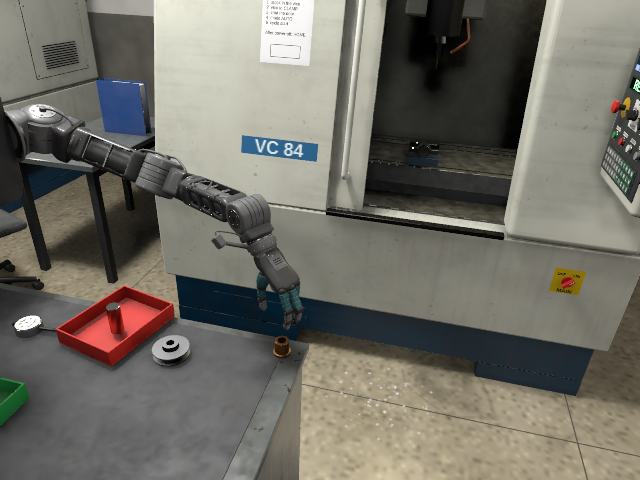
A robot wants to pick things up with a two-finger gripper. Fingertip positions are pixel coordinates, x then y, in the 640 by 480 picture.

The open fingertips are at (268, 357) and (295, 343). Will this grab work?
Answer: Yes

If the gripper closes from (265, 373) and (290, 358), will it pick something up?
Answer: No

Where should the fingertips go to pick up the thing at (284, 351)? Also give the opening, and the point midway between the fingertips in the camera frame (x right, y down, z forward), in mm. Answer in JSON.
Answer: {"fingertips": [[270, 350], [294, 350]], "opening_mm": 54, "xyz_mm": [-85, 248, 1083]}

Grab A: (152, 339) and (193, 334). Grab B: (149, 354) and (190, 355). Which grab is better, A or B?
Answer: B

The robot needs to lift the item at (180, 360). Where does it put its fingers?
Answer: [[150, 355], [192, 347]]

